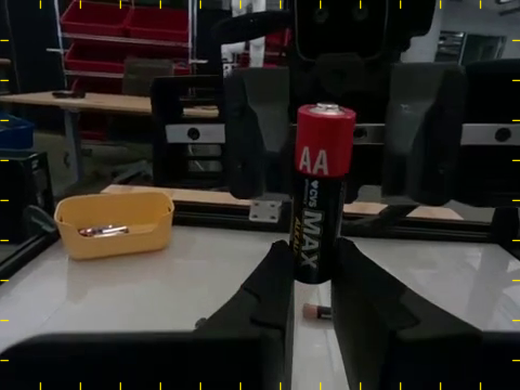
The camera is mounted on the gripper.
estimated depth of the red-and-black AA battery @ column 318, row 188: 8.7 cm.
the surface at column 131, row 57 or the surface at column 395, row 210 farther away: The surface at column 131, row 57.
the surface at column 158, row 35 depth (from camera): 343.9 cm.
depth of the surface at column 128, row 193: 56.7 cm.
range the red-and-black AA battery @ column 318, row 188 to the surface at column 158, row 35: 382.0 cm.
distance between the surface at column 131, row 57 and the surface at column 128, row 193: 337.7 cm.
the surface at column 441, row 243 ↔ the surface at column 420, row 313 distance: 61.5 cm.
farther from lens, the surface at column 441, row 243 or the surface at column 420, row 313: The surface at column 441, row 243.
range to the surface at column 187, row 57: 349.1 cm.
